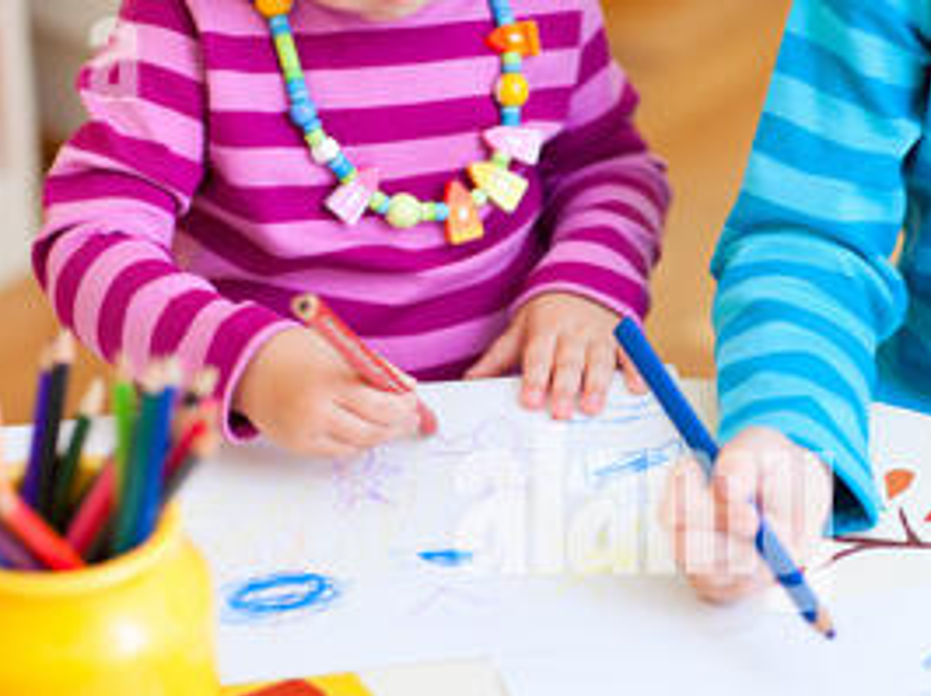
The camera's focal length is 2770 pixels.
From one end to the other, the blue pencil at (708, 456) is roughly 16.7 centimeters.
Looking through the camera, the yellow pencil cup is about 100.7 centimeters away.
